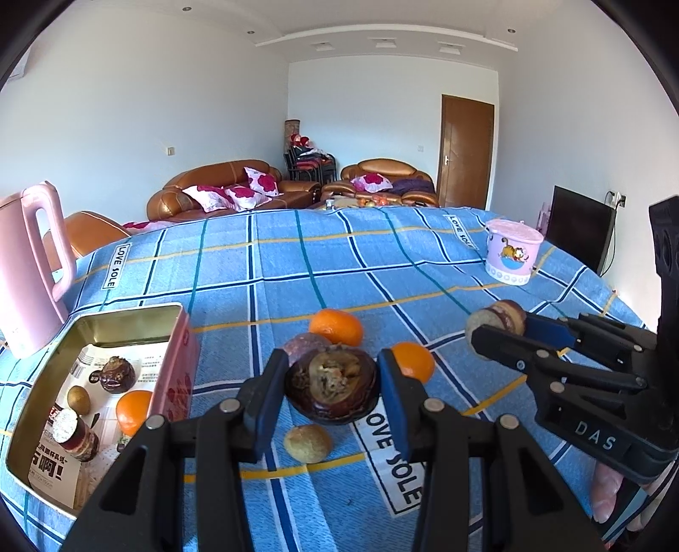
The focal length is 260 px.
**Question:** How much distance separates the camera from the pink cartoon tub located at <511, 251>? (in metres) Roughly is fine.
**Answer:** Approximately 0.32 metres

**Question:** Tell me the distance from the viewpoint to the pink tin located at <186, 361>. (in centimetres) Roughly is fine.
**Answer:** Approximately 18 centimetres

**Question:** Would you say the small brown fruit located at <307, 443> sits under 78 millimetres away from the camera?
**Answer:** No

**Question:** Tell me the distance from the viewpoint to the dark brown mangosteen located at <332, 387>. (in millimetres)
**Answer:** Approximately 97 millimetres

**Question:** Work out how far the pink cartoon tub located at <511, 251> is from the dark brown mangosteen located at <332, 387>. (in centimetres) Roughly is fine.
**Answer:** Approximately 36 centimetres

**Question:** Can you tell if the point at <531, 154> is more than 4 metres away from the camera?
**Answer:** No

